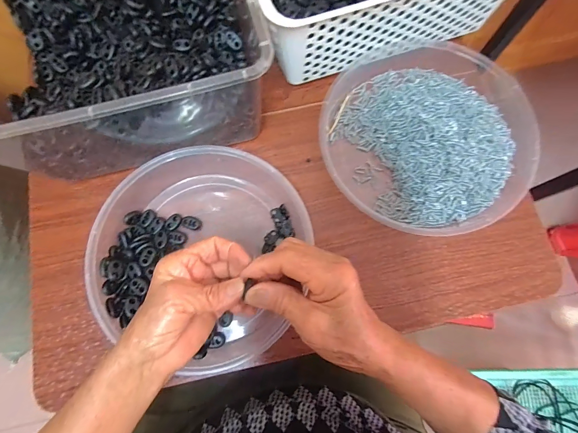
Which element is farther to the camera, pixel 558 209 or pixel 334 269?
pixel 558 209

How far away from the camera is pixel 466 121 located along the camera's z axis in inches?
13.67

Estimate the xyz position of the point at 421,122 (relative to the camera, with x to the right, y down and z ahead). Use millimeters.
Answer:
(151, -107, 353)

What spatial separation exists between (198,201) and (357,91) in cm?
24.1

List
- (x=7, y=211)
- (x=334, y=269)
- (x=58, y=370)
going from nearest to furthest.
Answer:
(x=334, y=269) < (x=58, y=370) < (x=7, y=211)

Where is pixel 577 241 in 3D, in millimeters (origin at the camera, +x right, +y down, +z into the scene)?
(780, 67, 841)

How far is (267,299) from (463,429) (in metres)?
0.188

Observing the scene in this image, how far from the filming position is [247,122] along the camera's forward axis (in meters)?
0.353

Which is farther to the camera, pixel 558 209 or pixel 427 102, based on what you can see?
pixel 558 209

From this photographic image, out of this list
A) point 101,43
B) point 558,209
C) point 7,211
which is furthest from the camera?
point 558,209

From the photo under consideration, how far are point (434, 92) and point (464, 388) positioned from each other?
320 mm

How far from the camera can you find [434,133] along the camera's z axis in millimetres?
347

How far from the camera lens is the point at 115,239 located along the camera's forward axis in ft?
1.112

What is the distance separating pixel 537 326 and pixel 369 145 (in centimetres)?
94.7

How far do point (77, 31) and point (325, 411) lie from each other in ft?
1.746

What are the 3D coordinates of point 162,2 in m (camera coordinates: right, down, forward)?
(-0.148, -0.250, 0.364)

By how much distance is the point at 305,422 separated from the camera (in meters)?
0.330

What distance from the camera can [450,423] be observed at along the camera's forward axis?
24.5cm

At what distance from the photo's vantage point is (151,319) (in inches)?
9.17

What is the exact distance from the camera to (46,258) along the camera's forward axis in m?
0.352

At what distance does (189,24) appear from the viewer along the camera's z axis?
0.379 meters

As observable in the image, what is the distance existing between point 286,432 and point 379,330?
17.6 cm

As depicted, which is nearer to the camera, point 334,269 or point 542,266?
point 334,269
